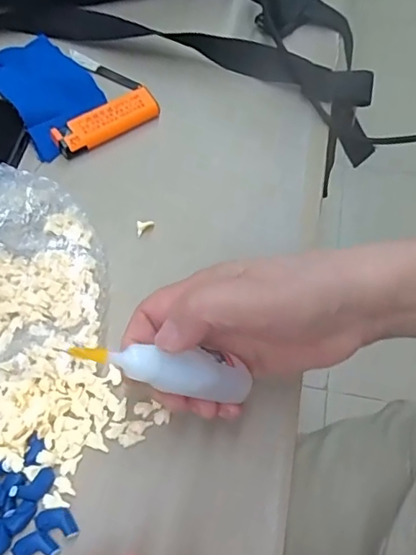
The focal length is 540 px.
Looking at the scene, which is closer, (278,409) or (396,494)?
(278,409)

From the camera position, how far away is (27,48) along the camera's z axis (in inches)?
17.84

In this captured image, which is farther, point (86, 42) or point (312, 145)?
point (86, 42)

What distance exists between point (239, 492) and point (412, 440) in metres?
0.185

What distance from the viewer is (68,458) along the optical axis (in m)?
0.282

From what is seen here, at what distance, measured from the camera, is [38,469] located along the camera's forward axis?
278mm

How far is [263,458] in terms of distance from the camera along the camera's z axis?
295 mm

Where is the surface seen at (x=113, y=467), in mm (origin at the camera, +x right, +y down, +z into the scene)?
(-50, 100, 282)

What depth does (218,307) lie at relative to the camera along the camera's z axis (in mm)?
234

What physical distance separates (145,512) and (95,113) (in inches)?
10.82

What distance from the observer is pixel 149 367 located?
247 mm

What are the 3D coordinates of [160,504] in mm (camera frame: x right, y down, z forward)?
(-25, 118, 279)

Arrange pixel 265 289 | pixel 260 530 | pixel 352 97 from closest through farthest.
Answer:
pixel 265 289
pixel 260 530
pixel 352 97

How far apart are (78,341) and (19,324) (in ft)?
0.125

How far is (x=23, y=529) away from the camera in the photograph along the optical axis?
26.2 centimetres

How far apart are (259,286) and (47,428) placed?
0.461ft

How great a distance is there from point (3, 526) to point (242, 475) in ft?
0.407

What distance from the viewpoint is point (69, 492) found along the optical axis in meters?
0.273

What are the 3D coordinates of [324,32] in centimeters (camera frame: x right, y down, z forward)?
(10.0, -21.1, 47.7)

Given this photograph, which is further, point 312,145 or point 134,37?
point 134,37

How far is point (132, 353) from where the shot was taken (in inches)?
9.71

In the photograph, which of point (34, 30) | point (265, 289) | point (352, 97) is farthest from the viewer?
point (34, 30)
